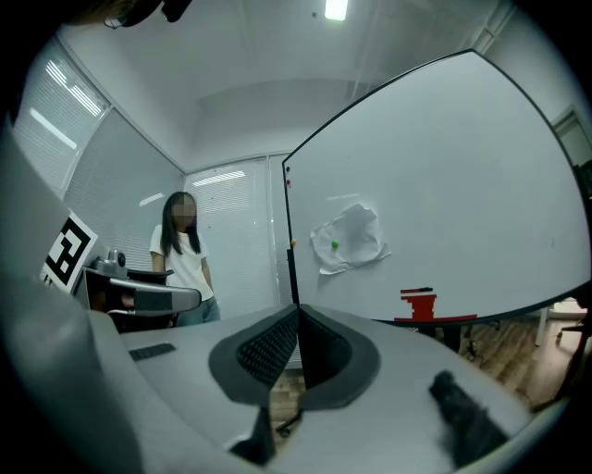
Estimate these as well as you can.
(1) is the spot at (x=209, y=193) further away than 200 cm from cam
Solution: no
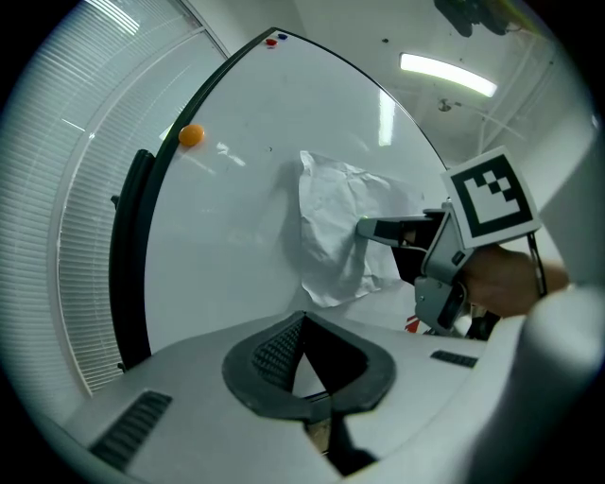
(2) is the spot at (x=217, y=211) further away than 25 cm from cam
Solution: no
